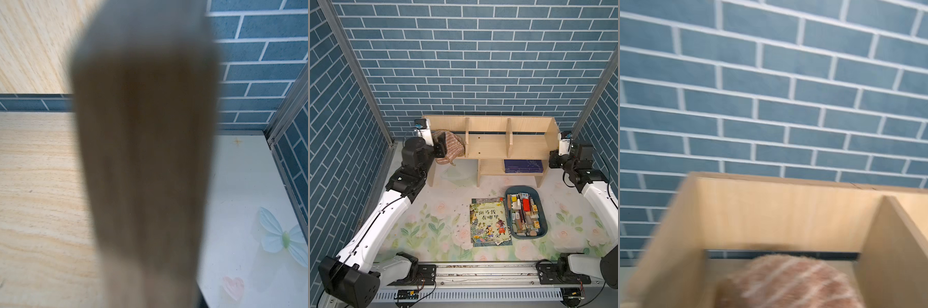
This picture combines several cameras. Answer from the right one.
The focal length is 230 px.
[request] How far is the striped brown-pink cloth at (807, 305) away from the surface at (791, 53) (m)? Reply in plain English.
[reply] The distance of the striped brown-pink cloth at (807, 305) from the surface at (791, 53) is about 0.353 metres.
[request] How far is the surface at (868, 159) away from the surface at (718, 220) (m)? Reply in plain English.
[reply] The distance of the surface at (868, 159) from the surface at (718, 220) is about 0.361 metres.
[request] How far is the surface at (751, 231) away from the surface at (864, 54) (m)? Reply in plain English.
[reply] The distance of the surface at (751, 231) from the surface at (864, 54) is about 0.331 metres.
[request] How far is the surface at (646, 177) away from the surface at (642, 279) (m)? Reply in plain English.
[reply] The distance of the surface at (646, 177) from the surface at (642, 279) is about 0.415 metres.
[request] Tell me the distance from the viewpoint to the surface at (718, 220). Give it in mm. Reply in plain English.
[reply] From the lens, the surface at (718, 220) is about 242 millimetres away.
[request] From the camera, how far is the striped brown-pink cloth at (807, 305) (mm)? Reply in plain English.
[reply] In camera coordinates, the striped brown-pink cloth at (807, 305) has a depth of 156 millimetres.
